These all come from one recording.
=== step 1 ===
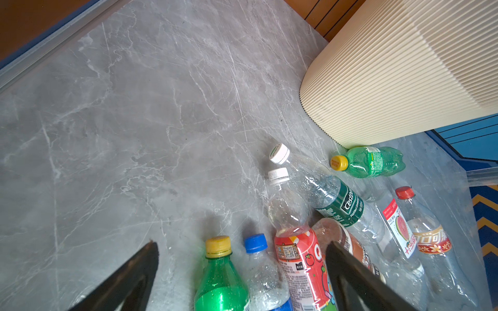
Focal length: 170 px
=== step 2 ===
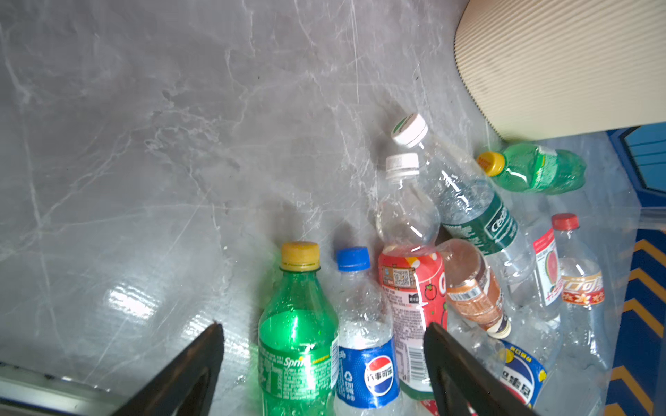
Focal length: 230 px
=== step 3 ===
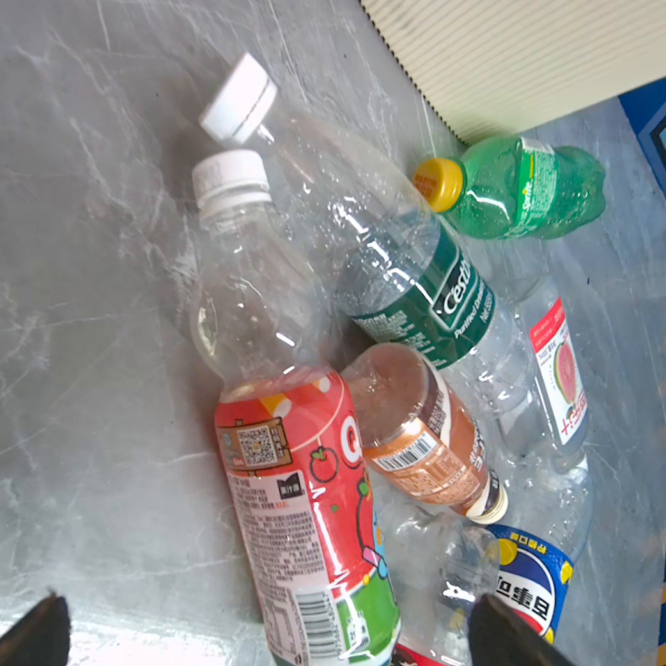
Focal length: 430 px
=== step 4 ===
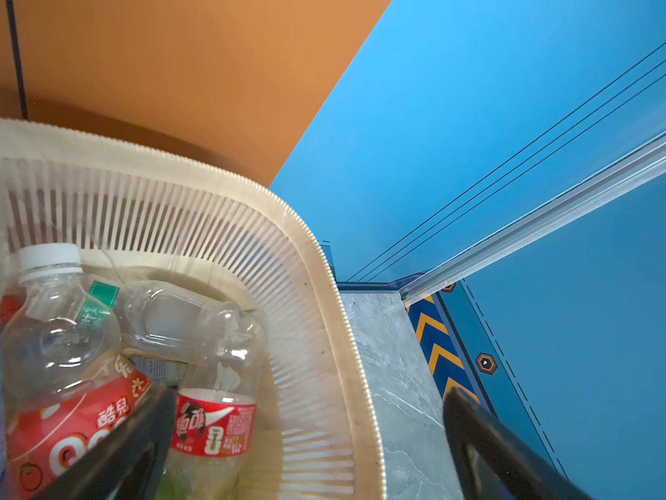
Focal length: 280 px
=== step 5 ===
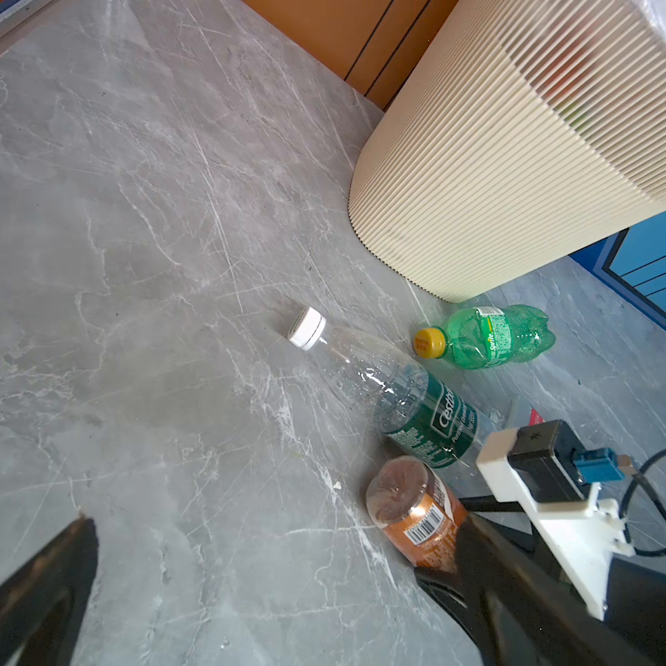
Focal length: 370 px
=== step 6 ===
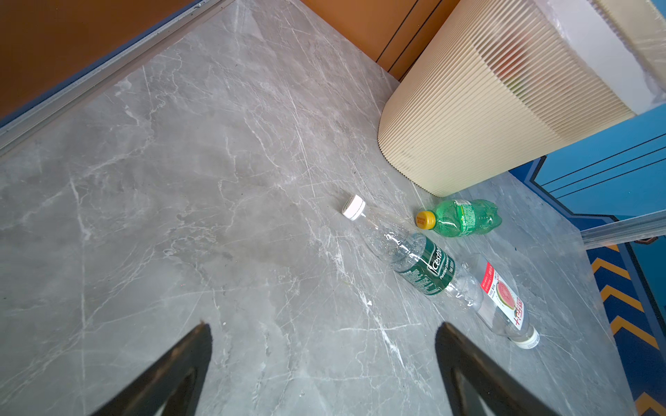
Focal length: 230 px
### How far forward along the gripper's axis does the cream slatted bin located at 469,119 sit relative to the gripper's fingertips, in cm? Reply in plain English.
The approach depth from the fingertips to the cream slatted bin located at 469,119 is about 26.4 cm.

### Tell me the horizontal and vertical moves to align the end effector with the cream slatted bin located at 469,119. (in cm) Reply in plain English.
The alignment correction needed for the cream slatted bin located at 469,119 in the gripper frame is 19.7 cm to the right and 4.3 cm up.

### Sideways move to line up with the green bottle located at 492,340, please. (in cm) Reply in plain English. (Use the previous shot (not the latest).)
The lateral move that lines the hand up with the green bottle located at 492,340 is 22.3 cm to the right.

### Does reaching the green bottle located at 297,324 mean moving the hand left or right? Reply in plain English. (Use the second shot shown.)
For alignment with the green bottle located at 297,324, the direction of travel is left.

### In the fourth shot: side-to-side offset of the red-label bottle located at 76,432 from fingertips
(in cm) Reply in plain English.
The off-center distance of the red-label bottle located at 76,432 from the gripper centerline is 12.9 cm to the left.

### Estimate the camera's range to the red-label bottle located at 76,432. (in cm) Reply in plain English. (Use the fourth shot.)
The distance from the camera to the red-label bottle located at 76,432 comes out to 15.6 cm.

